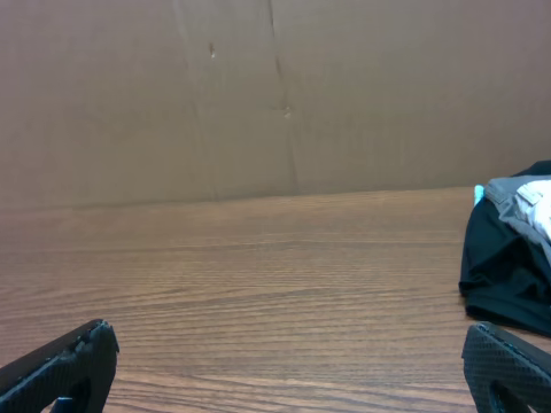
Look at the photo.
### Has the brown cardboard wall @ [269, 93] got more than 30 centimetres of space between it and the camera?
Yes.

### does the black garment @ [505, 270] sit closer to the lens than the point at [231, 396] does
No.

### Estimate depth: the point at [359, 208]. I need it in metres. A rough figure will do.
0.57 metres.

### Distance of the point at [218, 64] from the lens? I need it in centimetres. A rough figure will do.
59 centimetres.

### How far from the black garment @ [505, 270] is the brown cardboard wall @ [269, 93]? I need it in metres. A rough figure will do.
0.42 metres.

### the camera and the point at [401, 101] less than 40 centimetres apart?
No.

